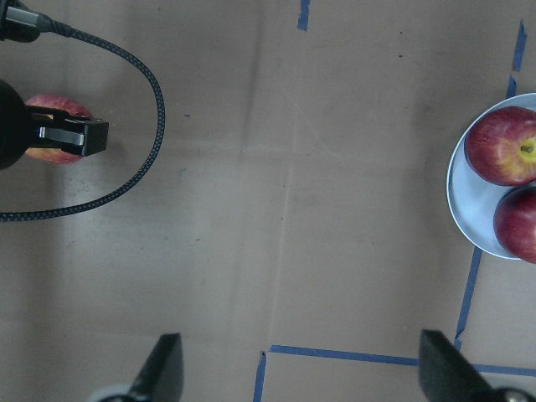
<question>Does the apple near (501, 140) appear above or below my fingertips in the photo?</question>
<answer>The apple near (501, 140) appears above the fingertips in the photo.</answer>
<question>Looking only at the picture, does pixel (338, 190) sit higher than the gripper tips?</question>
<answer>Yes.</answer>
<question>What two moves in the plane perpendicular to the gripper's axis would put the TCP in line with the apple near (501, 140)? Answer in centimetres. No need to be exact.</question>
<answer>Shift 21 centimetres to the right and 9 centimetres up.</answer>
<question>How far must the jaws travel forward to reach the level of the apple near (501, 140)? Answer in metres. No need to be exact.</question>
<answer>0.22 metres forward.</answer>
